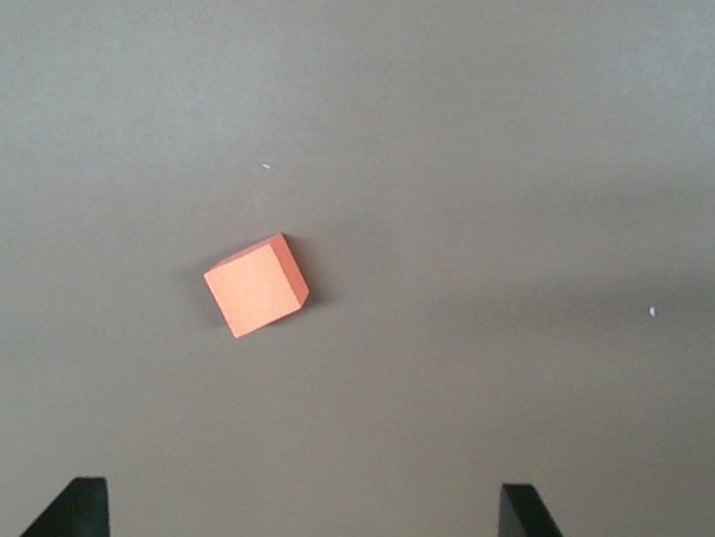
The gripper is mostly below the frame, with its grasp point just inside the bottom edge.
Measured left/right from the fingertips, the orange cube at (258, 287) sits 60mm left.
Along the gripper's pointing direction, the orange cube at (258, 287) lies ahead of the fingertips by 364mm.
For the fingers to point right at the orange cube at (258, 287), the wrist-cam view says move up.
